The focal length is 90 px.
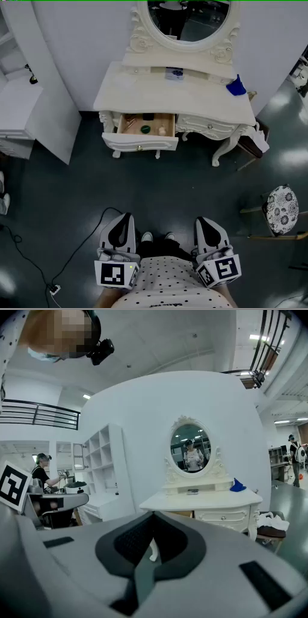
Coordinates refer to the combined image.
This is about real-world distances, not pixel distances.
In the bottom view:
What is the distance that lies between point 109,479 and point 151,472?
0.970m

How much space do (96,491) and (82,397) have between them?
5554 mm

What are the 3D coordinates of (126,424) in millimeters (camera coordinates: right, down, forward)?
(-474, -684, 1441)

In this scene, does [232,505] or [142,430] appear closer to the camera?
[232,505]

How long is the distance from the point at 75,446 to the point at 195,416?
88.13 inches

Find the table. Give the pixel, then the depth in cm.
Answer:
[212, 502], 58.0 cm

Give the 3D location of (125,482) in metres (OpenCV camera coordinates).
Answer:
(-0.448, 0.288, 1.371)

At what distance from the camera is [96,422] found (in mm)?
1929

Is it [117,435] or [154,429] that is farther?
[117,435]

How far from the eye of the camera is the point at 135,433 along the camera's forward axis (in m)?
1.350

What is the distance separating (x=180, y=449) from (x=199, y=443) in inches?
8.84

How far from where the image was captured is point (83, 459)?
168.3 cm

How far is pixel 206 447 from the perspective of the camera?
911mm

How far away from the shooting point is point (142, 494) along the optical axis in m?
1.336

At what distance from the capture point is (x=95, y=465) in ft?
5.325

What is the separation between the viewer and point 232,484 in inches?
26.49

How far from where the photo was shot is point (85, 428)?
2255mm

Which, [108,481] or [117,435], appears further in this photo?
[108,481]
